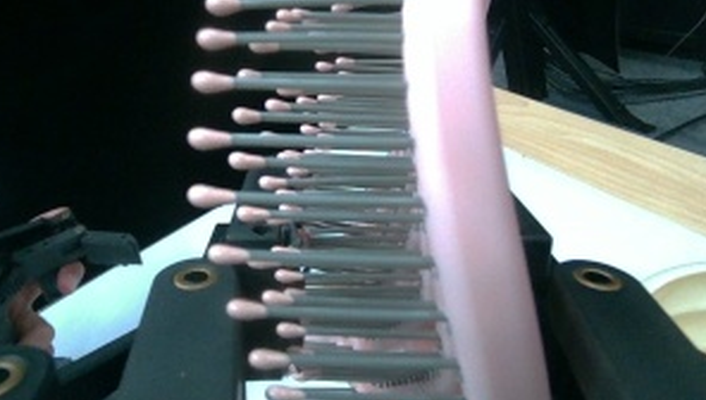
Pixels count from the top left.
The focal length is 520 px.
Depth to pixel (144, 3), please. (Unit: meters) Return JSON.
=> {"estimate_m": 0.96}
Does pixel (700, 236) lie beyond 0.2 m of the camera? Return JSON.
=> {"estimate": true}
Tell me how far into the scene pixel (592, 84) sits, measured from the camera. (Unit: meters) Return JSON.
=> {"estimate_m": 1.38}
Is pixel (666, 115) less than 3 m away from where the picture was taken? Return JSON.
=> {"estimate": true}
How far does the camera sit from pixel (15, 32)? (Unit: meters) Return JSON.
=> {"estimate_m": 0.85}
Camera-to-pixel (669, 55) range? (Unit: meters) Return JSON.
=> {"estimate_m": 1.48}
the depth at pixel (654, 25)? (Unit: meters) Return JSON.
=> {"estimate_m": 1.42}
